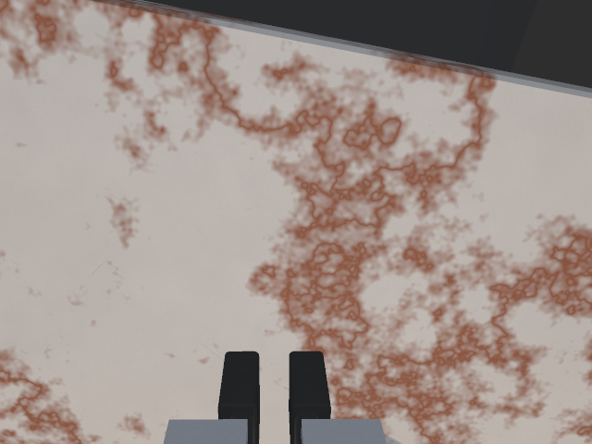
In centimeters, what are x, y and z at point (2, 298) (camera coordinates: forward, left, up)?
(26.3, 13.8, -3.6)

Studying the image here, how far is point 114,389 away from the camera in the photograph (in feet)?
0.94

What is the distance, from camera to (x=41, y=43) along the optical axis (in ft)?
0.72

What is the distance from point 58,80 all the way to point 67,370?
14.3cm

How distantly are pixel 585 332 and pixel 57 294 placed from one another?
0.818 feet

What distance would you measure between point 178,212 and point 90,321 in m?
0.07

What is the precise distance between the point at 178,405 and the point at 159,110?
0.15m

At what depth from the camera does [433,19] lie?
92.3 cm

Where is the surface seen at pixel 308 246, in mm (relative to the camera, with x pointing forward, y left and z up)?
(257, -5, -11)

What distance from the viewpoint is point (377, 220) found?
0.25m

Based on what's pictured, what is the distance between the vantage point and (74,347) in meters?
0.28

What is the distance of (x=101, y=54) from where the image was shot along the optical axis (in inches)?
8.77

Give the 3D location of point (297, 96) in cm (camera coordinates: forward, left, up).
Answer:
(23.2, 0.0, 5.1)

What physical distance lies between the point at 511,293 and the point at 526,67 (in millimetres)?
794

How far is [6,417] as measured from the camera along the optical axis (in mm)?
290

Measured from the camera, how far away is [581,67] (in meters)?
0.96

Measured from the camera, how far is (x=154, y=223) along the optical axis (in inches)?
9.88
